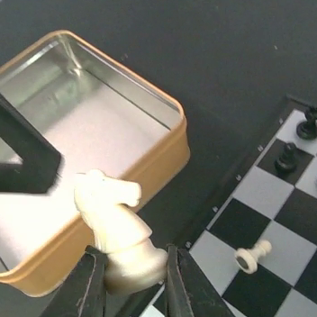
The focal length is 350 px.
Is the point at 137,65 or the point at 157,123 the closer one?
the point at 157,123

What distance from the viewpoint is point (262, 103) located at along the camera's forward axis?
0.328m

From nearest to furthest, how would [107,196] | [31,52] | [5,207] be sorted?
[107,196] < [5,207] < [31,52]

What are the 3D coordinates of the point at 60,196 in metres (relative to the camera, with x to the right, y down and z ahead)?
(-0.087, 0.033, 0.306)

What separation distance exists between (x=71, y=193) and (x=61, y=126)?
80 mm

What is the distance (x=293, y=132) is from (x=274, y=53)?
0.360ft

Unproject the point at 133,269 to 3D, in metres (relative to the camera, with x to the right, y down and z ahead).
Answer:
(-0.006, 0.026, 0.082)

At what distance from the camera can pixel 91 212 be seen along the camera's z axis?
3.46 inches

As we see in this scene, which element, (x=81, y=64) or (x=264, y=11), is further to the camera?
(x=264, y=11)

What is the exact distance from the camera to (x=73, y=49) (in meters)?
0.354

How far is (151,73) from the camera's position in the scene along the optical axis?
37.0 centimetres

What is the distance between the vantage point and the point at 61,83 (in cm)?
37.8

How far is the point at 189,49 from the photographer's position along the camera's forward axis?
381mm

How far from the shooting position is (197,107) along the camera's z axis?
337 mm

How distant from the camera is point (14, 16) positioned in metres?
0.473

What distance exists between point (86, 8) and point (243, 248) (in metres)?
0.366

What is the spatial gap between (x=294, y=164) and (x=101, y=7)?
0.320 meters

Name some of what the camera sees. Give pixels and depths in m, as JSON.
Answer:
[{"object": "cream knight", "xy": [112, 226], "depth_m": 0.086}, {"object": "gold-rimmed tin", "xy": [168, 147], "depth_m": 0.262}]
